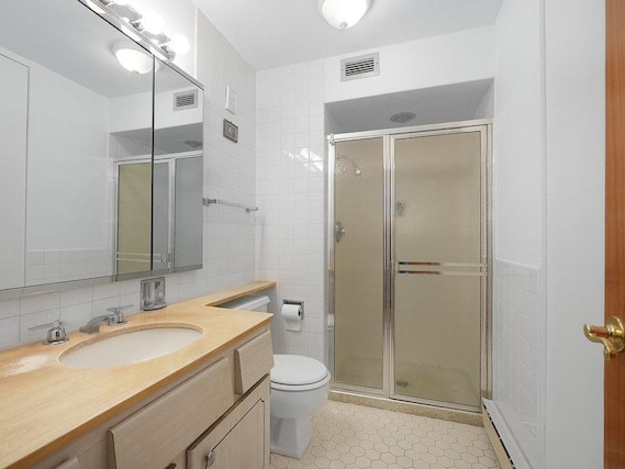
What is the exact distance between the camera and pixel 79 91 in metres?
1.08

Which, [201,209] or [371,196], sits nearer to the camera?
[201,209]

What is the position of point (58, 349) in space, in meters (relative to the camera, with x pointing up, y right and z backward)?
(-0.35, -0.78, -0.88)

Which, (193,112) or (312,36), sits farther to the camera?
(312,36)

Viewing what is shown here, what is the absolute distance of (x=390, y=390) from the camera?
2.11 m

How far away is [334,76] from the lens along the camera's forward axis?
223 cm

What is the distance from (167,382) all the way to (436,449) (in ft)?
5.26

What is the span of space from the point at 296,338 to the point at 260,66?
2139 mm

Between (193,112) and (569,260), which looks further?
(193,112)

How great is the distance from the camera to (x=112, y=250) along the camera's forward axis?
1.20 meters

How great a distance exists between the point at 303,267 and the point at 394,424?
1159 millimetres

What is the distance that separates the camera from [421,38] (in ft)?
6.72

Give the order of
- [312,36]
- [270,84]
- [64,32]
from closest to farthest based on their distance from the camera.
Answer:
1. [64,32]
2. [312,36]
3. [270,84]

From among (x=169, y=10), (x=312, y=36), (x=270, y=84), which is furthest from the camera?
(x=270, y=84)

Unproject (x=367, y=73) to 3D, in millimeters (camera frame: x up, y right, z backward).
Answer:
(1156, 388, -2160)

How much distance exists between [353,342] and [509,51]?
203 centimetres

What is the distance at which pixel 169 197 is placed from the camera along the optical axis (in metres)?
1.48

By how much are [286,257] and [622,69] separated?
1935 millimetres

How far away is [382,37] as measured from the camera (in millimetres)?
2027

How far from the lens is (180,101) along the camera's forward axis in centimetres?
155

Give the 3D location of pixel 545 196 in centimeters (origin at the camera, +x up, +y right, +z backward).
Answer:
(15, 92, -123)

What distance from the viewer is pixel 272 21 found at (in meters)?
1.85

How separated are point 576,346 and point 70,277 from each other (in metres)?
1.83
